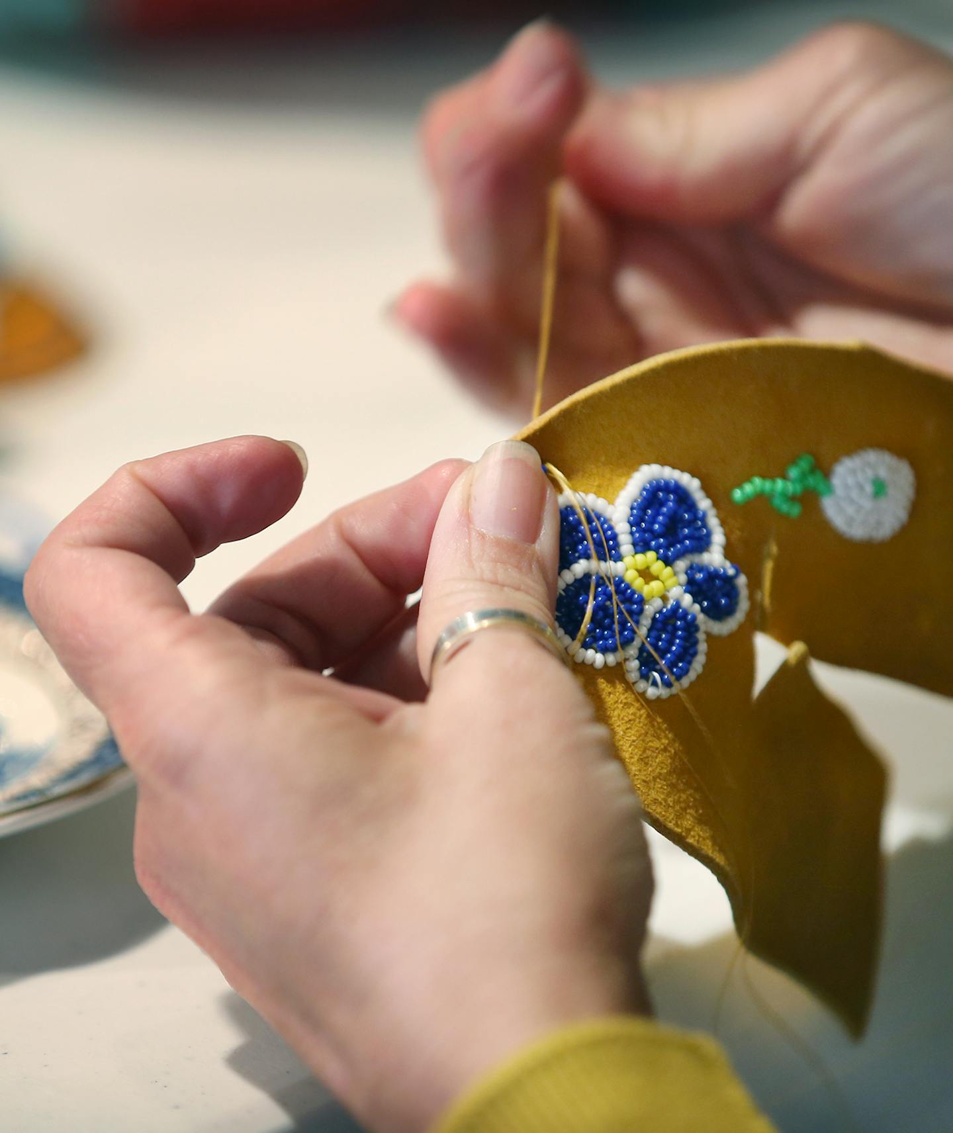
Width-wise, the beaded flower at <647, 580> comes in at 0.042 m.
The longest visible dimension of the silver ring at <491, 622> is 0.019 m.
Looking through the camera, the beaded flower at <647, 580> is about 0.305 m away.
In camera coordinates, the silver ring at <491, 622> has a depth of 0.276 m.
